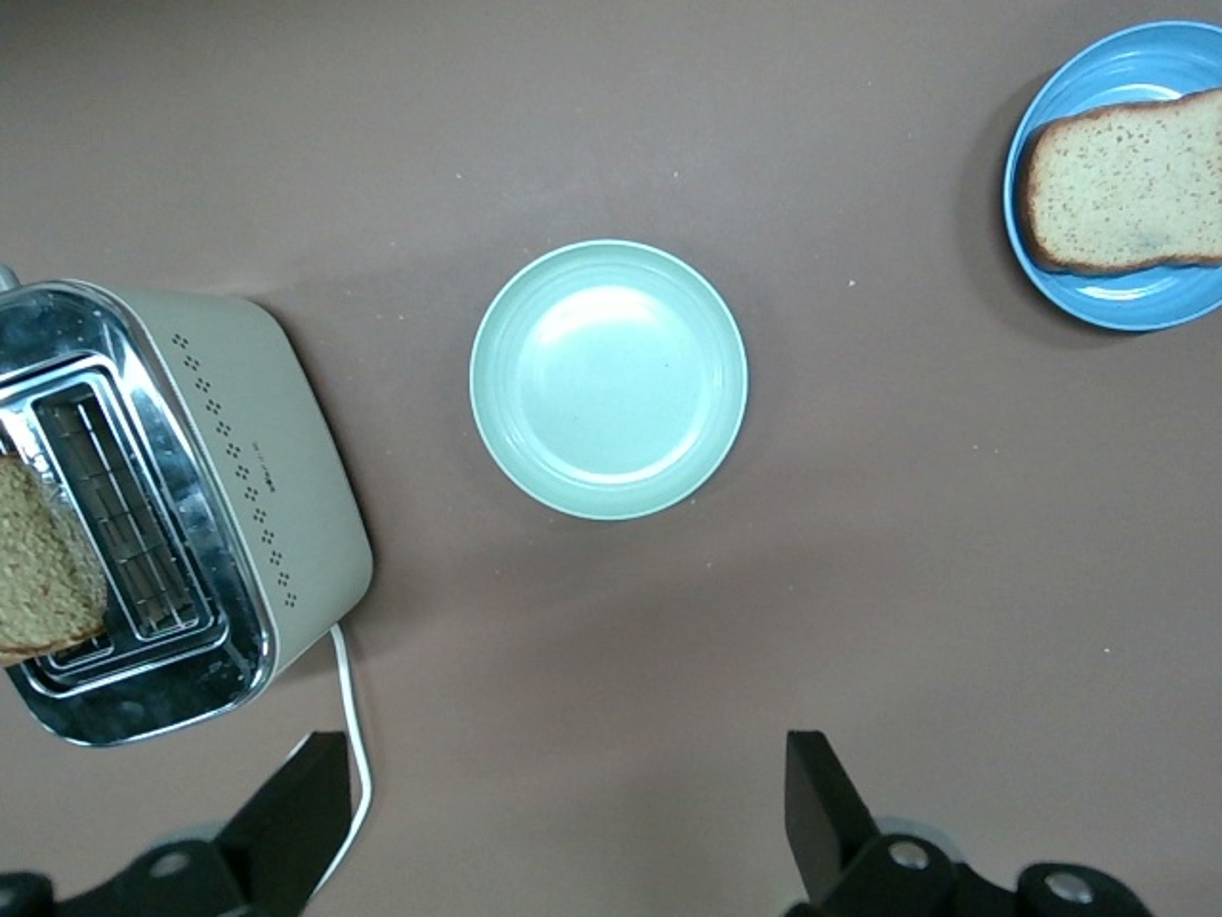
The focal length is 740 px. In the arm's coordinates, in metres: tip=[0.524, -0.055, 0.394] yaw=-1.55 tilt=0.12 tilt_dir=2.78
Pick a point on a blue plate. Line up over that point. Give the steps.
Blue plate: pixel (608, 362)
Spot straight below the gripper: (626, 446)
Error right in the image ~ -0.013 m
Error up in the image ~ 0.062 m
Image right, in the arm's axes = (cos(yaw), sin(yaw)) = (cos(-1.55), sin(-1.55)) = (0.021, -1.000)
Image up, in the arm's axes = (-sin(yaw), cos(yaw)) = (1.000, 0.021)
Move = error right * image right + error up * image up = -0.013 * (0.021, -1.000) + 0.062 * (1.000, 0.021) = (0.062, 0.014) m
Goal = tip + move = (0.524, -0.055) + (0.062, 0.014) = (0.586, -0.041) m
Distance to move = sqrt(0.062**2 + 0.014**2) = 0.064 m
Already lined up (within 0.02 m)? 0.064 >= 0.02, so no
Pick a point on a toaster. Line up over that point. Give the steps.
Toaster: pixel (163, 409)
Spot straight below the gripper: (626, 446)
Error right in the image ~ -0.234 m
Error up in the image ~ 0.051 m
Image right, in the arm's axes = (cos(yaw), sin(yaw)) = (cos(-1.55), sin(-1.55)) = (0.021, -1.000)
Image up, in the arm's axes = (-sin(yaw), cos(yaw)) = (1.000, 0.021)
Move = error right * image right + error up * image up = -0.234 * (0.021, -1.000) + 0.051 * (1.000, 0.021) = (0.046, 0.235) m
Goal = tip + move = (0.524, -0.055) + (0.046, 0.235) = (0.570, 0.180) m
Distance to move = sqrt(0.046**2 + 0.235**2) = 0.239 m
Already lined up (within 0.02 m)? 0.239 >= 0.02, so no
